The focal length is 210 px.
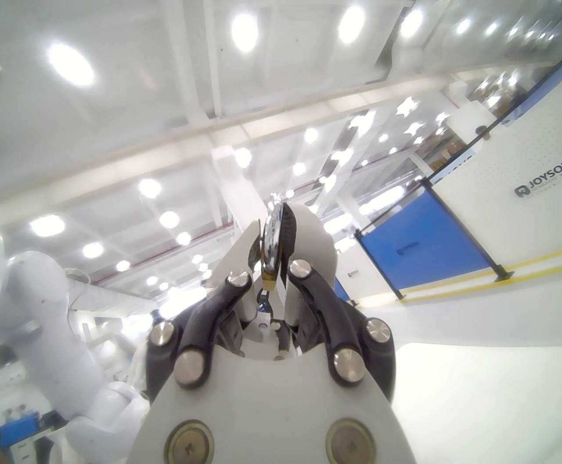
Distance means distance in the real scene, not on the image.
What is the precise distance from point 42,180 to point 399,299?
553.6 centimetres

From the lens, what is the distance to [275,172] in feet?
17.43

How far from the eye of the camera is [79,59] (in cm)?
223.6

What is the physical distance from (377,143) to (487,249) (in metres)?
5.04

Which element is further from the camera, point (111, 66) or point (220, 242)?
point (220, 242)

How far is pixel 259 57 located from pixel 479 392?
417.6cm

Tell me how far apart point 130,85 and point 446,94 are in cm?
771.4

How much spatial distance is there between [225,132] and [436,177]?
307.6 cm

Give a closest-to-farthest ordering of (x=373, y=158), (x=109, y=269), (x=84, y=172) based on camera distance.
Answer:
1. (x=84, y=172)
2. (x=109, y=269)
3. (x=373, y=158)

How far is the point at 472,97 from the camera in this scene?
237.56 inches

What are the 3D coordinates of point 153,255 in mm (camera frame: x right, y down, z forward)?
(-3422, 884, 5895)

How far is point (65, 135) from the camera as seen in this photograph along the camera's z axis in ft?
9.13

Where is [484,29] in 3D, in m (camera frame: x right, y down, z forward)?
(5.299, -4.878, 4.486)

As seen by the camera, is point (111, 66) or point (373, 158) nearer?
point (111, 66)

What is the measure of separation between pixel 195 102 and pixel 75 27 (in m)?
1.61

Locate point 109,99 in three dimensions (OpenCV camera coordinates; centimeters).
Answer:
(-225.5, -170.3, 274.9)

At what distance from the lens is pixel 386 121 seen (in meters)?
5.39

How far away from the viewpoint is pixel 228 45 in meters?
2.89

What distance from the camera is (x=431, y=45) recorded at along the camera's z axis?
173.04 inches

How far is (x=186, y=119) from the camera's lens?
3530 mm

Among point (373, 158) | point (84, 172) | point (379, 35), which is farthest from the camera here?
point (373, 158)

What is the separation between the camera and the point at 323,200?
6.68 meters

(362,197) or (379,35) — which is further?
(362,197)
